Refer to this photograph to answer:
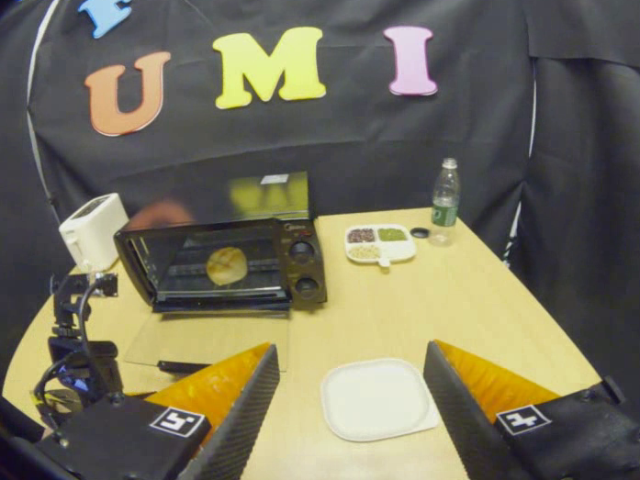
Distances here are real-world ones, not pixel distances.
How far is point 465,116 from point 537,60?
427 mm

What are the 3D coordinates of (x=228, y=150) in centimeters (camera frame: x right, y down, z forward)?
(-29.0, -30.9, 84.4)

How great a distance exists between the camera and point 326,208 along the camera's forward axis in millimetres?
941

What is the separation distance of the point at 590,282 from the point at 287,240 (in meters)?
0.901

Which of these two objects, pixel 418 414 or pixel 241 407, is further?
pixel 418 414

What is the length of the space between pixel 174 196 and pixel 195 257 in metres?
0.146

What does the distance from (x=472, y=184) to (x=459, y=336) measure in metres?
0.737

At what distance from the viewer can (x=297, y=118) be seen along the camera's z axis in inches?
32.32

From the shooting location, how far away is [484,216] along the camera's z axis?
3.227 feet

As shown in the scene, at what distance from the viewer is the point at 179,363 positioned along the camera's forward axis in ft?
1.061

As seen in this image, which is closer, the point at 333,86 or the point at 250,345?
the point at 250,345

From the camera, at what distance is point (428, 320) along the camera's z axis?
0.424 m

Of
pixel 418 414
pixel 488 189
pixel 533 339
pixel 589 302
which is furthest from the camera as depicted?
pixel 488 189

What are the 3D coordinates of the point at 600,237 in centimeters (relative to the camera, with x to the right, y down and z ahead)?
(81.3, -0.3, 56.2)

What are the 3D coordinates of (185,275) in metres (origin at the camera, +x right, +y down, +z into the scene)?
(-0.248, 0.074, 0.495)

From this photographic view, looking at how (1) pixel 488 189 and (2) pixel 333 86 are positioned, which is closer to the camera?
(2) pixel 333 86

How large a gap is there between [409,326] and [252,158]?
71.1cm

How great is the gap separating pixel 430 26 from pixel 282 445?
121.4 centimetres

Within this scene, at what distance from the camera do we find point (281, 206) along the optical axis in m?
0.434

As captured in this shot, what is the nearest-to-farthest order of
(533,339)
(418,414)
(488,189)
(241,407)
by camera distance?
1. (241,407)
2. (418,414)
3. (533,339)
4. (488,189)

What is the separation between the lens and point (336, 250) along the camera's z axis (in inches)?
24.75

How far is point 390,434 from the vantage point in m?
0.256

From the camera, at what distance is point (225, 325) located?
0.454 m
